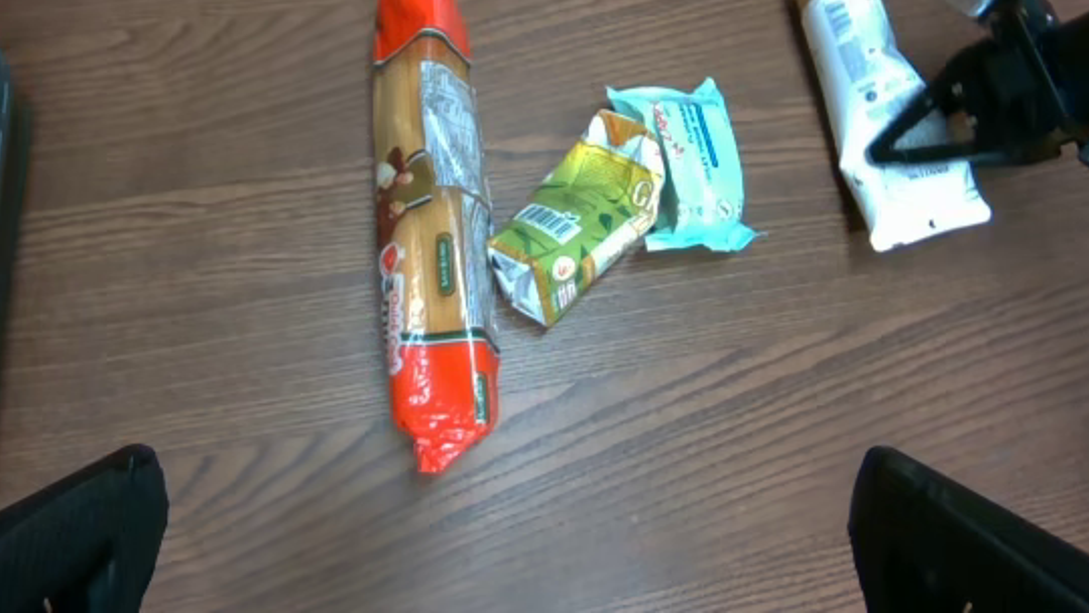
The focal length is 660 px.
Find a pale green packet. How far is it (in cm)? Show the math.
Position in the image: (702, 200)
Endpoints: (664, 90), (703, 244)
Size in pixels = √((703 − 664)² + (244 − 90)²) = 159 px
Actual size ≈ 10.3 cm
Depth = focal length × actual size ÷ size in pixels = 660 × 10.3 ÷ 159 = 42.8 cm
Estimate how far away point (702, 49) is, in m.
0.467
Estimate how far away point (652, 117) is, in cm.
41.0
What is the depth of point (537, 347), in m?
0.394
